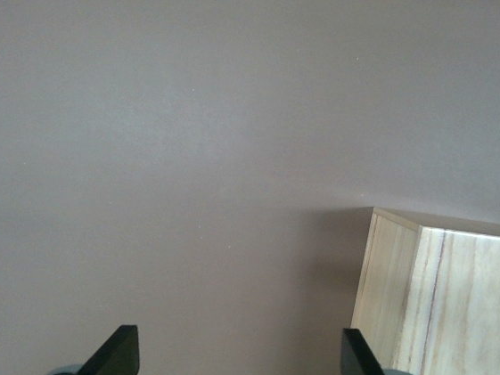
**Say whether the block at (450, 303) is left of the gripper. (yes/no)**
no

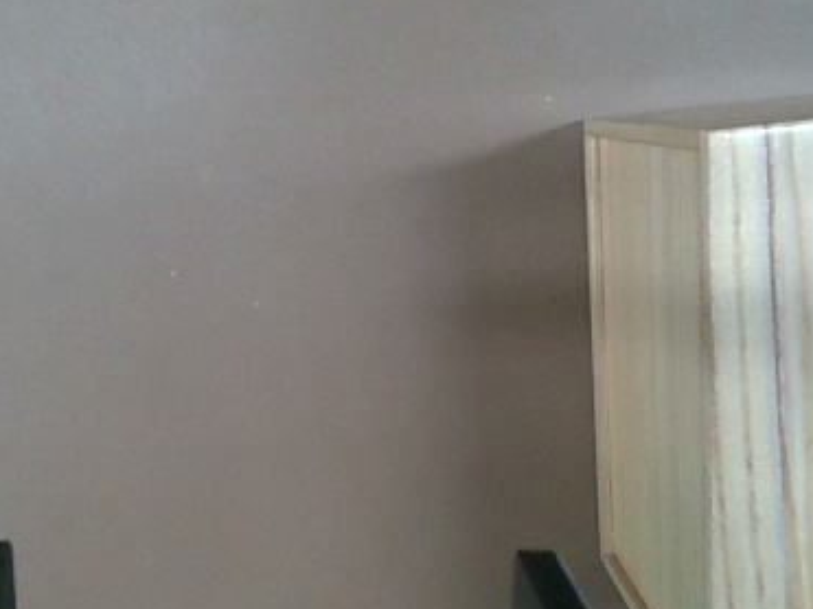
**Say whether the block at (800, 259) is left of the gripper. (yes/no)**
no

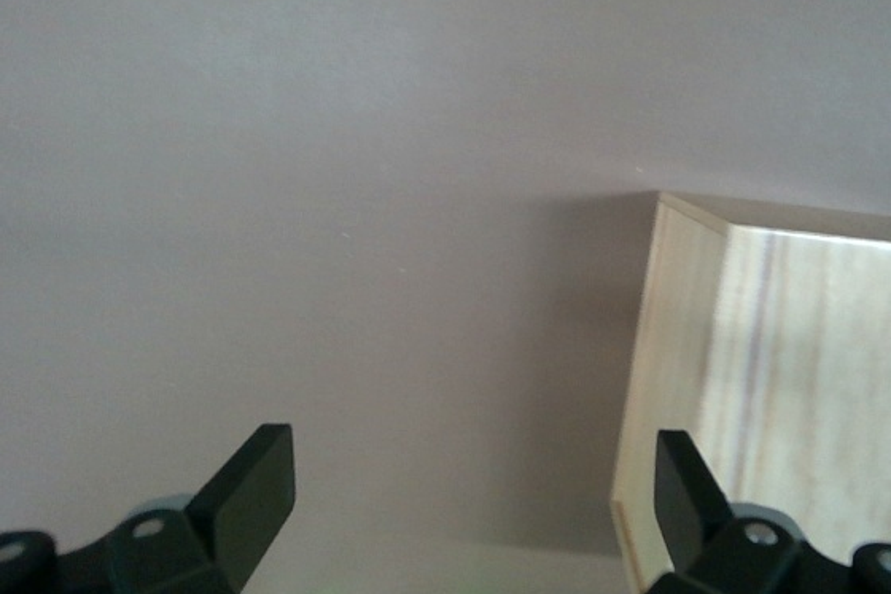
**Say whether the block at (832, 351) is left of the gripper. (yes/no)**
no

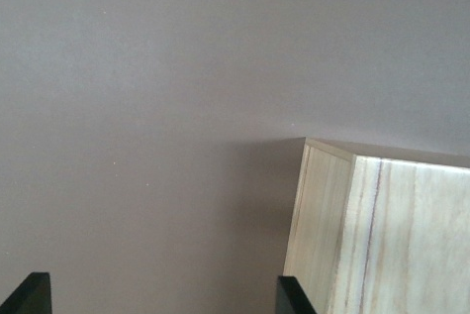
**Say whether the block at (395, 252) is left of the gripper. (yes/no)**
no

